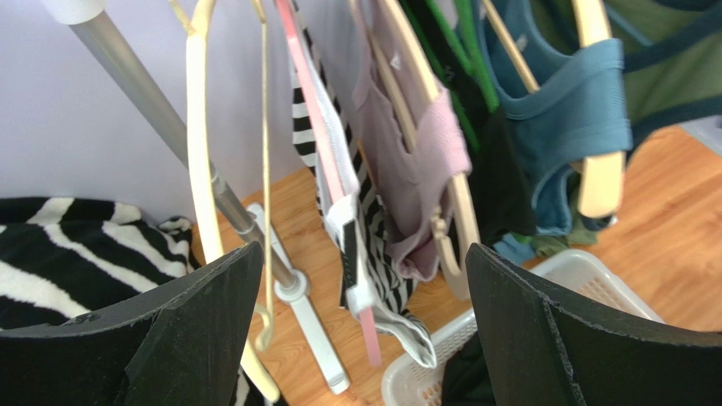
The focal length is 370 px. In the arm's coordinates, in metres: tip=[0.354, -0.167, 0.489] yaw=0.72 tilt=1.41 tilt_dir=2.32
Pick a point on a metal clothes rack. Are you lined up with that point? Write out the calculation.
Metal clothes rack: pixel (170, 136)
Spot straight below the gripper: (376, 289)
Gap right in the image ~ -0.157 m
Gap up in the image ~ 0.123 m
Image right, in the arm's axes = (cos(yaw), sin(yaw)) = (cos(0.72), sin(0.72)) = (0.752, 0.659)
Image up, in the arm's axes = (-sin(yaw), cos(yaw)) = (-0.659, 0.752)
Move = gap right * image right + gap up * image up = -0.157 * (0.752, 0.659) + 0.123 * (-0.659, 0.752) = (-0.199, -0.011) m
New position = tip + move = (0.354, -0.167) + (-0.199, -0.011) = (0.155, -0.178) m
Length of the move = sqrt((-0.199)**2 + (-0.011)**2) = 0.199 m
Lined up (within 0.02 m)? 0.199 >= 0.02, so no
